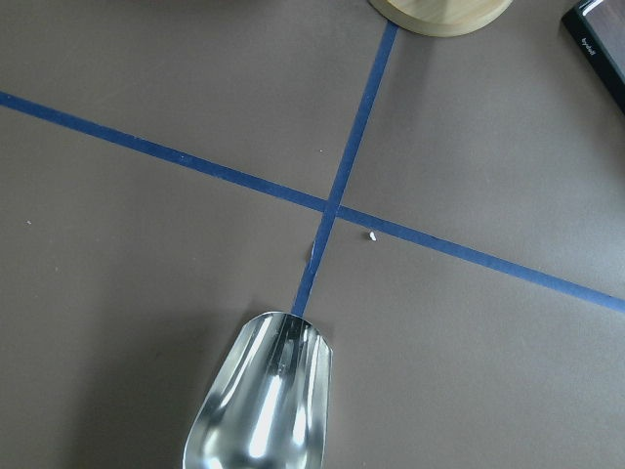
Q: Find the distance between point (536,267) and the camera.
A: Around 0.370 m.
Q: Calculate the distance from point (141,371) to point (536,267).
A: Close to 0.325 m.
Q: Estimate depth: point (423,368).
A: I'd say 0.362 m.
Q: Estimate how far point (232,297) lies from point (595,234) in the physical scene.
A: roughly 0.302 m
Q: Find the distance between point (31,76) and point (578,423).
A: They're about 0.514 m apart.
